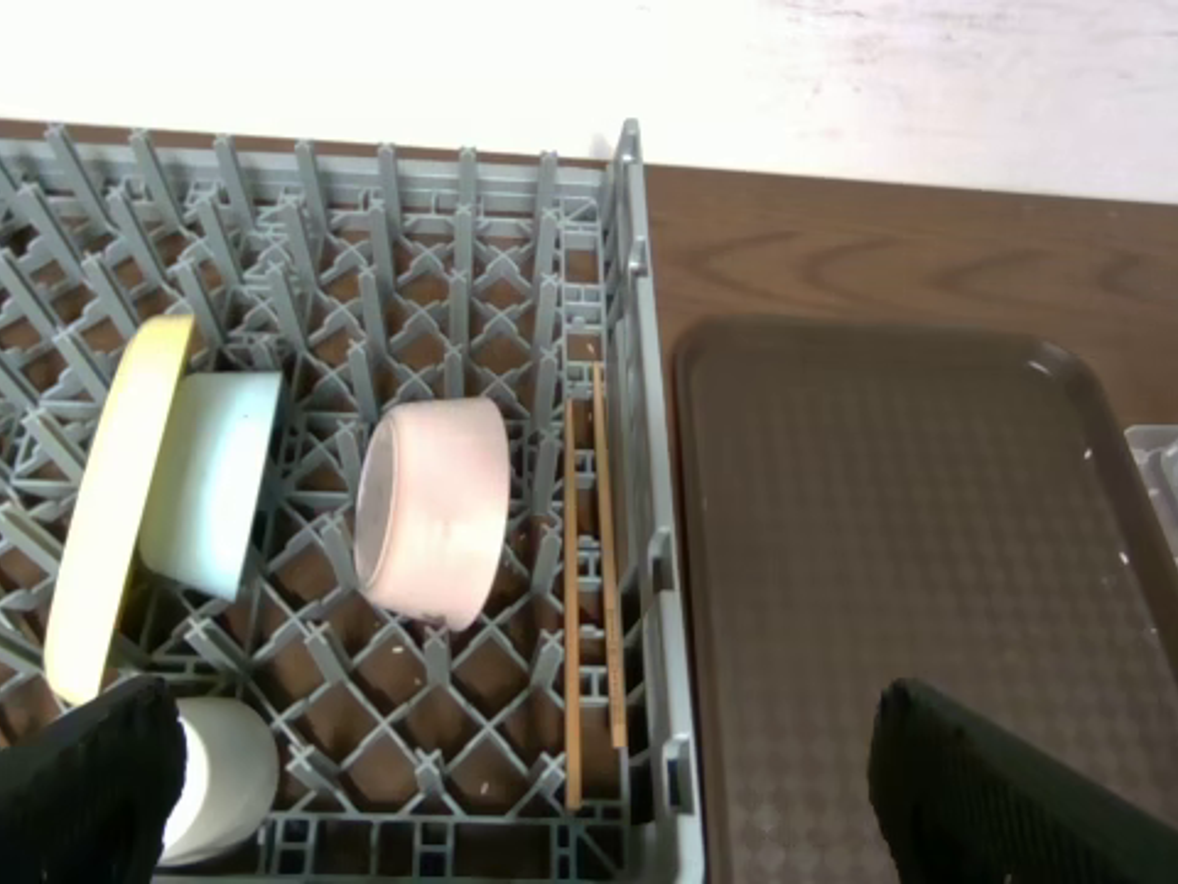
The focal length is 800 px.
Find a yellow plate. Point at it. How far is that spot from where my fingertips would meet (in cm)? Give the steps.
Where the fingertips would meet: pixel (508, 725), depth ≈ 9.5 cm
Yellow plate: pixel (126, 445), depth ≈ 29.3 cm
Forward = object depth - fingertip depth = 29.3 - 9.5 = 19.8 cm
Right of the fingertips ≈ -14.3 cm
Down from the fingertips ≈ -3.3 cm
Distance = √(forward² + right² + down²) = √(19.8² + (-14.3)² + (-3.3)²) = 24.6 cm
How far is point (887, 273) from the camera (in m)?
0.605
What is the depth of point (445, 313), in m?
0.549
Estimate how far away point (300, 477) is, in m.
0.483
